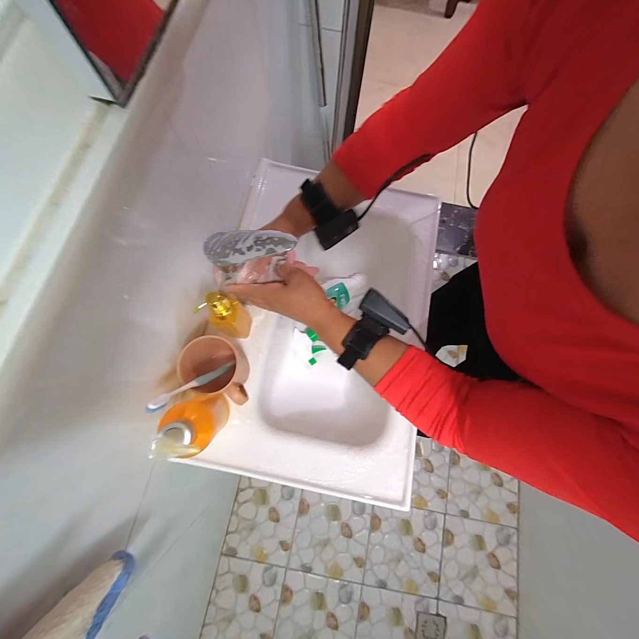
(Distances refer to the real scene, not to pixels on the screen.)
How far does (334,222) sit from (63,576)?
20.56 inches

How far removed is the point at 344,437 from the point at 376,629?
3.728 ft

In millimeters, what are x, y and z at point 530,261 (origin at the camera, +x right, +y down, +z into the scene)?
(176, -49, 230)

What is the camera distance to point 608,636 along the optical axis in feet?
2.566

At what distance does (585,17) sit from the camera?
0.156 meters

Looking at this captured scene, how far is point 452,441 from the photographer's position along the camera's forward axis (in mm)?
314

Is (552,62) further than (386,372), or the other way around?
(386,372)

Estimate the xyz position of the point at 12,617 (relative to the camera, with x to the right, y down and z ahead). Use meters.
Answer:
(-0.266, 0.258, 0.239)

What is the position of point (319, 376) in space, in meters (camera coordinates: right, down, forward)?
(-0.001, 0.129, 0.619)

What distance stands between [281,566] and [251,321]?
3.792 ft

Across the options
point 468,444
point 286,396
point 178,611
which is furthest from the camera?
point 178,611

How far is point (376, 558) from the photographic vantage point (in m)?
1.123

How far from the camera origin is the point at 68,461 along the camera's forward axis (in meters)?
0.284

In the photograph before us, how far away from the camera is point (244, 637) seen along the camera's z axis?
1.056m

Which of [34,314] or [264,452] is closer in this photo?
[34,314]

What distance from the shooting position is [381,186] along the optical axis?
40.8 cm

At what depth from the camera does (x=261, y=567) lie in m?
1.110

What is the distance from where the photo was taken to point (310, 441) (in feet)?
1.575

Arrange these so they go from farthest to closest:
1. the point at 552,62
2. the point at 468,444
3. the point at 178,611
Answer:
the point at 178,611
the point at 468,444
the point at 552,62

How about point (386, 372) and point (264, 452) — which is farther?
point (264, 452)

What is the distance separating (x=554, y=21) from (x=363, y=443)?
513 mm

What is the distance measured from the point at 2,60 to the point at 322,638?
162.0cm

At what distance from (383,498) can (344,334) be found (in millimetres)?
297
